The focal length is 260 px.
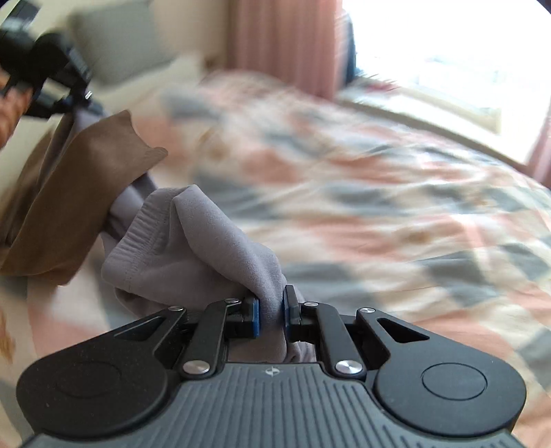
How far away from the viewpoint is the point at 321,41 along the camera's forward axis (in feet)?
3.845

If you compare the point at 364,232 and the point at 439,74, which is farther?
the point at 439,74

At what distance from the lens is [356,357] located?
0.061 metres

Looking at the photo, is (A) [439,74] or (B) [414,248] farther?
(A) [439,74]

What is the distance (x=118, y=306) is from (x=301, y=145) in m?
0.574

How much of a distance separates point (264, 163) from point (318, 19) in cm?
121.6

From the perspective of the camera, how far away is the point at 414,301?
347 mm

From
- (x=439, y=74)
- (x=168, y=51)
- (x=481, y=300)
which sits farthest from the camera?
(x=439, y=74)

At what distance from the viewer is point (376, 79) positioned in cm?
167.6

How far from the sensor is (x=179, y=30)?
0.984 metres

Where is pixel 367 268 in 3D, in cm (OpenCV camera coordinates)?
(14.5, 5.7, 38.3)

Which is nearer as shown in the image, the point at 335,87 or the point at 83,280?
the point at 83,280

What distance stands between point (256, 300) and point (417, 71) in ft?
8.178

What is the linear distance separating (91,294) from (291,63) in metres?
1.601

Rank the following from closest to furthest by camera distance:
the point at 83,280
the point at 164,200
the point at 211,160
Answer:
the point at 164,200, the point at 83,280, the point at 211,160

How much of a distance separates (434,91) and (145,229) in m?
2.536

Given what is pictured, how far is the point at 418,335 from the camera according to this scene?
6.9 cm

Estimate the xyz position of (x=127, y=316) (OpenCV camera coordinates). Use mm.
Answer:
(-196, 112, 290)

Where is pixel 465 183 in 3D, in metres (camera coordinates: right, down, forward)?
(0.570, -0.147, 0.605)

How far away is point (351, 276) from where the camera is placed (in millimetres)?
371

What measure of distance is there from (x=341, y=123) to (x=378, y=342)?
0.897 m

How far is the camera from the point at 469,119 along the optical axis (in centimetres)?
165.2

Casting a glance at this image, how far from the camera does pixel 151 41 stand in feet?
2.448
